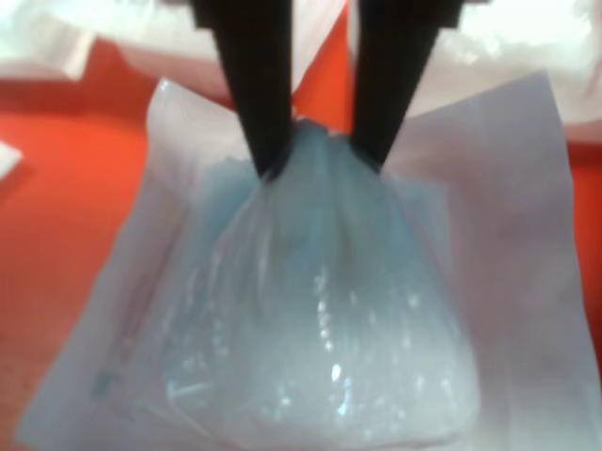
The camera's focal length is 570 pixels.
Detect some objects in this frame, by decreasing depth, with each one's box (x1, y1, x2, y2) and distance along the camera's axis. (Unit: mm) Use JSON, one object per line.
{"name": "white plastic packet", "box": [0, 0, 94, 80], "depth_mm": 180}
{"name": "white plastic packet", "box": [409, 0, 602, 124], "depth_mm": 163}

